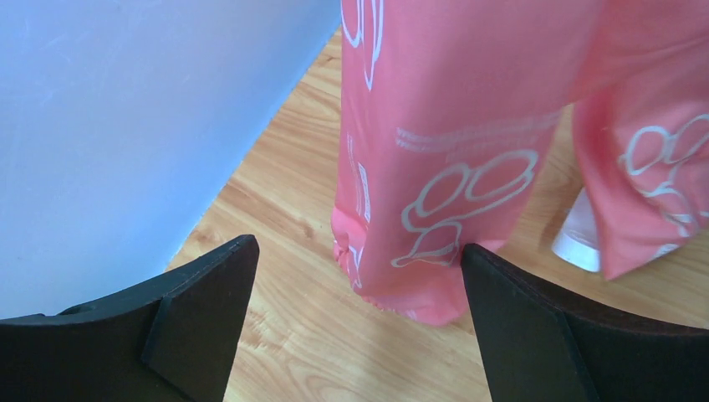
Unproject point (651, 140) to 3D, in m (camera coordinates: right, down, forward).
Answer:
(0.119, -0.026, 0.146)

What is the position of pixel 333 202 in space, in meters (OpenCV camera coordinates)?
(-0.024, -0.002, 0.308)

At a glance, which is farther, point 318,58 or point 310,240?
point 318,58

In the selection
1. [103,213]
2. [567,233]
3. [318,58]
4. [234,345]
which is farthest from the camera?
[318,58]

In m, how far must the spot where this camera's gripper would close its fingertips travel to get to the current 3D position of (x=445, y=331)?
0.125

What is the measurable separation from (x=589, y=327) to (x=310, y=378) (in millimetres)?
226

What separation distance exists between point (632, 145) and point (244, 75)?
1.113 ft

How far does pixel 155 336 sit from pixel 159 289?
15 millimetres

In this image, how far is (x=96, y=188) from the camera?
29.9 centimetres

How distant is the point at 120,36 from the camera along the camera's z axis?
0.273 metres

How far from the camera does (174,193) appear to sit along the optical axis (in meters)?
0.355

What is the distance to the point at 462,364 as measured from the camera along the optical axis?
228 mm

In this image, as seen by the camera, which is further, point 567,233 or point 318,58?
point 318,58

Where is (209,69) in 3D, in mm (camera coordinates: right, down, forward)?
(-143, -128, 338)

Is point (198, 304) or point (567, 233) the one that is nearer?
point (198, 304)

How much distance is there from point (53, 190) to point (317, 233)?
206 millimetres

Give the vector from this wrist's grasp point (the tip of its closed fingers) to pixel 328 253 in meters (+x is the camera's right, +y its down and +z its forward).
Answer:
(-0.025, 0.020, 0.140)

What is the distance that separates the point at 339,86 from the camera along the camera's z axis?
359mm

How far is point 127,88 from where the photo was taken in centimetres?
28.9

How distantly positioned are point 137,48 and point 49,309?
0.235 m

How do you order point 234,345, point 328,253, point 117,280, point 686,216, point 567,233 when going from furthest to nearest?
point 117,280 > point 328,253 > point 567,233 > point 686,216 > point 234,345

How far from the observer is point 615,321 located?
0.072 metres

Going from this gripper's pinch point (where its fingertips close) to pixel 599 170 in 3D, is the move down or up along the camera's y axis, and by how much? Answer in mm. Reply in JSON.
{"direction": "up", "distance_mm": 36}

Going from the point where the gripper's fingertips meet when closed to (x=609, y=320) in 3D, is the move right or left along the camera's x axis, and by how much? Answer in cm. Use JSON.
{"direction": "right", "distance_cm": 5.2}

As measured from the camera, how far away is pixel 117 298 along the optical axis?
0.277 ft

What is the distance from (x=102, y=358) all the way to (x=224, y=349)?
5.9cm

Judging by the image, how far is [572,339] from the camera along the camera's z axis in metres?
0.072
